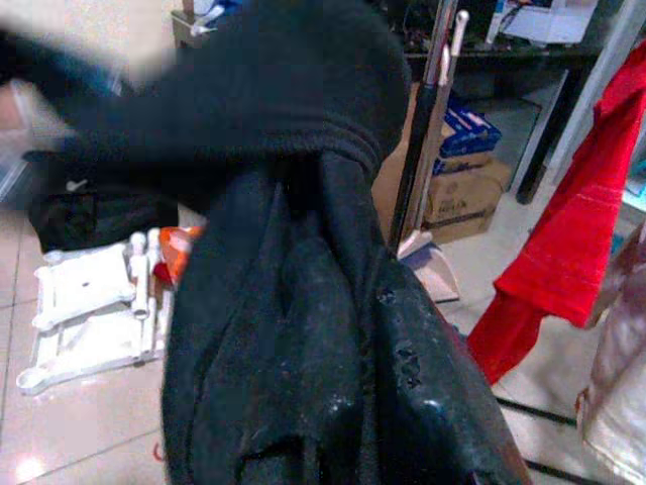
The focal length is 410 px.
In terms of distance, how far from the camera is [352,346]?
0.200 ft

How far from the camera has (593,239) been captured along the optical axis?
0.539 m

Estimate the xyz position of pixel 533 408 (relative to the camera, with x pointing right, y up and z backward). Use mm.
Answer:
(493, -403, -944)

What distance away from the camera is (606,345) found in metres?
0.604

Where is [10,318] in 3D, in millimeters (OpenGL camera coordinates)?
(-828, -217, -1065)

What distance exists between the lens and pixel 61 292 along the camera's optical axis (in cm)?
106.8

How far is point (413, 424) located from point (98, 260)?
129.8 centimetres

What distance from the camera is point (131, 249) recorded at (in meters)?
1.225

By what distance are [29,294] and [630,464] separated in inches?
54.20

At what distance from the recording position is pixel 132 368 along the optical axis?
3.215ft

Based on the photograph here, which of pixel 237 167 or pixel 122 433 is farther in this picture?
pixel 122 433

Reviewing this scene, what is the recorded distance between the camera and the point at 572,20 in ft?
4.171

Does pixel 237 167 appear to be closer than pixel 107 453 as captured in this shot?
Yes

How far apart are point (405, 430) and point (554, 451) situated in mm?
1056

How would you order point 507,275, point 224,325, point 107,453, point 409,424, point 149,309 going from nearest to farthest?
point 409,424 < point 224,325 < point 507,275 < point 107,453 < point 149,309

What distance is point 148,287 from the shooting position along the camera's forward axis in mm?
1092

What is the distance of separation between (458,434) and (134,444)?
3.244 feet

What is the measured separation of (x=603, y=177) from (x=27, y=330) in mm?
1275

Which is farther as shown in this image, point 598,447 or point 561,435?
point 561,435

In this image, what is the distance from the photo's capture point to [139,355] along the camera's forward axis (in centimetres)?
96.2

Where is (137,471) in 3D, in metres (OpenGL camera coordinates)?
(-0.375, -0.474, -0.812)

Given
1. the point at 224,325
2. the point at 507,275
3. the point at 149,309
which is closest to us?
the point at 224,325

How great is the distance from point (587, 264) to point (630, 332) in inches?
4.50
